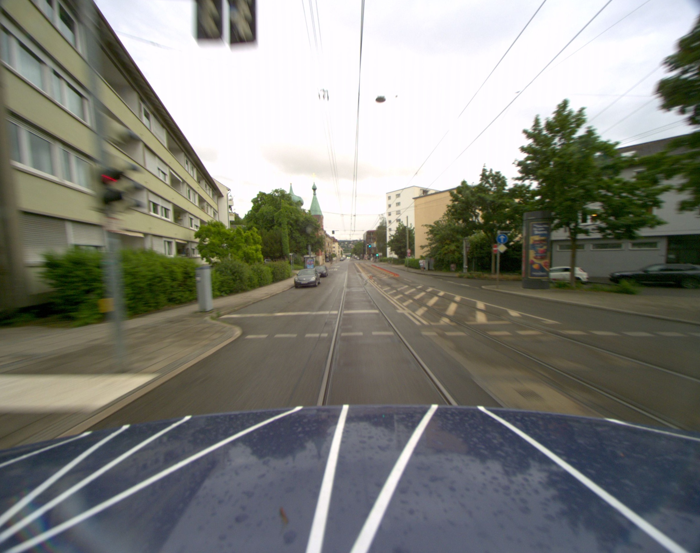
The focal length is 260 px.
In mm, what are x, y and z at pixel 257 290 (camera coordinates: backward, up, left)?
(-19366, -1000, 6836)

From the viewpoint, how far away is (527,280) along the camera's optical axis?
16716 millimetres

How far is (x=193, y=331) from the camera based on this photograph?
7087 mm

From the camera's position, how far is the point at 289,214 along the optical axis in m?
51.9

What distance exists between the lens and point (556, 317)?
8.86 m

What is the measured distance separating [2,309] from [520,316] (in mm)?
15266

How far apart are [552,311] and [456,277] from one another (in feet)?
65.6

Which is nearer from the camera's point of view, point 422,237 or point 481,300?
point 481,300

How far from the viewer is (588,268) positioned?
25020mm

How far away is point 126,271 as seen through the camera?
8.12 m

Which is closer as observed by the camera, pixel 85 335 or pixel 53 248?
pixel 85 335

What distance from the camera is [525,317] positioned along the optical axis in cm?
877

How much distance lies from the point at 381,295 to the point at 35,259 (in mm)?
13478

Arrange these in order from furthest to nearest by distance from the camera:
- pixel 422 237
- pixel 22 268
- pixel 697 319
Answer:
pixel 422 237 → pixel 697 319 → pixel 22 268

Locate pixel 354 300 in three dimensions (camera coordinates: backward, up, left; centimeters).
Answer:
(-1311, -119, -22)

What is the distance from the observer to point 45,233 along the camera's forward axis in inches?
329

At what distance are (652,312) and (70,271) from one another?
61.0 feet

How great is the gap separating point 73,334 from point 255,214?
190ft

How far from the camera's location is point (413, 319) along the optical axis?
8.68 metres

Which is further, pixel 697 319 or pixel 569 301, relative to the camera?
pixel 569 301

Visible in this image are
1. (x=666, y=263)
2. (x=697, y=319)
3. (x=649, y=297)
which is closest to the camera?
(x=697, y=319)

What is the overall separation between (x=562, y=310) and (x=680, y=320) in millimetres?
2787

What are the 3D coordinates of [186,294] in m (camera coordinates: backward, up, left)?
(-11.53, -0.82, 7.21)
